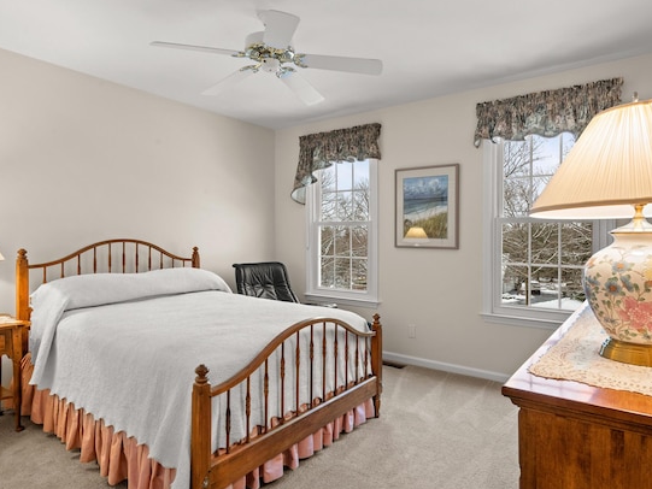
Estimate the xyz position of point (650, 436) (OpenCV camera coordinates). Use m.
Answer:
(0.57, 0.34, 0.76)

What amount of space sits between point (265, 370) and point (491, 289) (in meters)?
2.38

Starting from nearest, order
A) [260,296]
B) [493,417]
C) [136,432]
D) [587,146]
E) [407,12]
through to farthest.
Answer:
[587,146] → [136,432] → [407,12] → [493,417] → [260,296]

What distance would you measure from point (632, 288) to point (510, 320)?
9.32 ft

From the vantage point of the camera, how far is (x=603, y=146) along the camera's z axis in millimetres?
945

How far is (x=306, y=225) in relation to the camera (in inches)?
197

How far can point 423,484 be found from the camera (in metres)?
2.20

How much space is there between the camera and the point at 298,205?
508 centimetres

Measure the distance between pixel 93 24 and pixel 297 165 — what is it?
105 inches

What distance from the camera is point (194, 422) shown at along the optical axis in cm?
177

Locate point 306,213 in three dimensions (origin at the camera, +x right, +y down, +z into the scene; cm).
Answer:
(-22, -36, 501)

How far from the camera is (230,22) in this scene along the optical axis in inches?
103

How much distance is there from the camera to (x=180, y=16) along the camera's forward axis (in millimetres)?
2563

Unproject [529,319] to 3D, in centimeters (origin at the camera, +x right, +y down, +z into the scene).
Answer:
(168, 62, 355)

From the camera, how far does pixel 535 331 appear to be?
3.54 metres

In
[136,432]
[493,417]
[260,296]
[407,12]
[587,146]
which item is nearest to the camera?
[587,146]

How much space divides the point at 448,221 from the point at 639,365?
3.00 meters

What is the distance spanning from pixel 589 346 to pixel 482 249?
266 centimetres

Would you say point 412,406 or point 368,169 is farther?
point 368,169

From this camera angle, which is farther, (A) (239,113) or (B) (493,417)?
(A) (239,113)

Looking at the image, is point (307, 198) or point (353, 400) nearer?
point (353, 400)

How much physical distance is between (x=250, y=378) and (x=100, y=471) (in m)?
1.01

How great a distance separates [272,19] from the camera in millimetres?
2157
